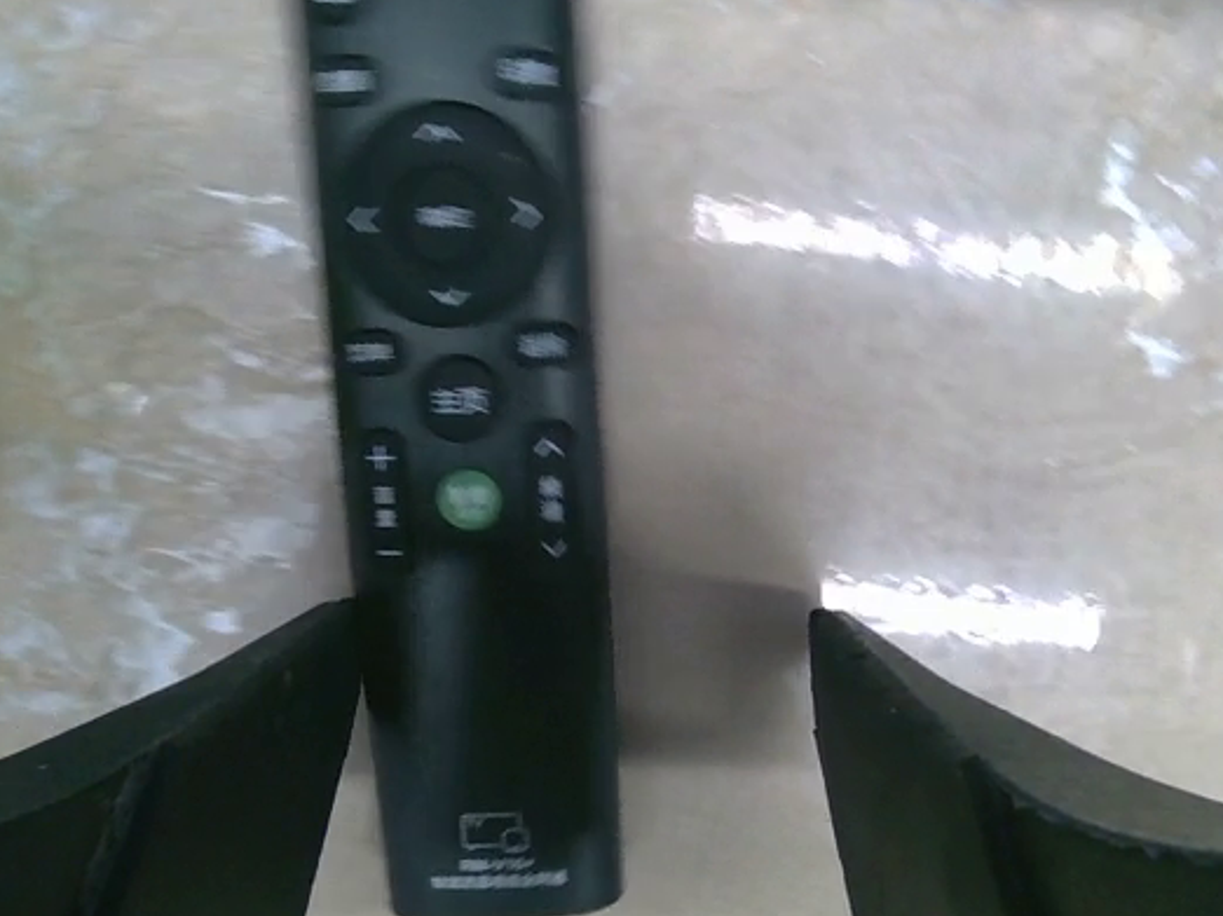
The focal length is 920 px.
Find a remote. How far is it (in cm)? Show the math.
Pixel: (439, 38)
Endpoints: (338, 419), (596, 402)
Span in the image = √((596 - 338)² + (419 - 402)²) = 259 px
Actual span ≈ 3.7 cm
Depth = focal length × actual span / span in the image = 920 × 3.7 / 259 = 13.1 cm
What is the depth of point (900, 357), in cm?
14.4
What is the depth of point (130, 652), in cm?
15.1
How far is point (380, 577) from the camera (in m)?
0.13
